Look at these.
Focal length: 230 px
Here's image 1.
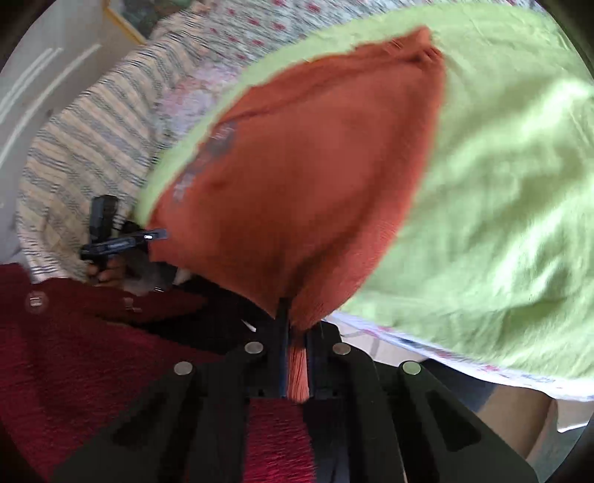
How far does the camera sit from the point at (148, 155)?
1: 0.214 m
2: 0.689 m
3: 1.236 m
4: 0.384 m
2
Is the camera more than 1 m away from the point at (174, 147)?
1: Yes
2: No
2
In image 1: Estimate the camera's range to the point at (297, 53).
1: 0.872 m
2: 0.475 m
2
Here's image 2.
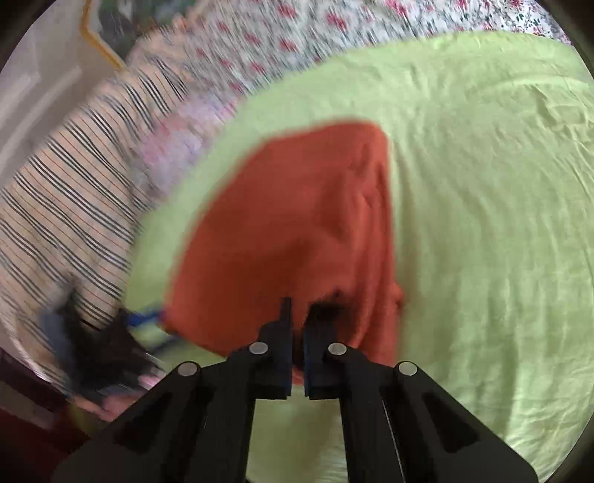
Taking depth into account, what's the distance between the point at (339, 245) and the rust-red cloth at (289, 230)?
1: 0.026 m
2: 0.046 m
2
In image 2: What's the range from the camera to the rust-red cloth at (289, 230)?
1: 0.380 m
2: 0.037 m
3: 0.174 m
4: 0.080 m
3
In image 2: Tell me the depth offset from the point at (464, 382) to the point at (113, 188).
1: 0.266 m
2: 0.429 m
2
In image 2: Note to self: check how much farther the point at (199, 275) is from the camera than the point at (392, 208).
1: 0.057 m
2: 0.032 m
2
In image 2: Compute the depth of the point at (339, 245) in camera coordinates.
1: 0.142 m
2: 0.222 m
1
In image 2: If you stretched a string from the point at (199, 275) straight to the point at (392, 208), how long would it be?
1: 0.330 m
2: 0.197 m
2
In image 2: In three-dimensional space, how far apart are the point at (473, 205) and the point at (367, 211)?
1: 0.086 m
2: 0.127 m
1
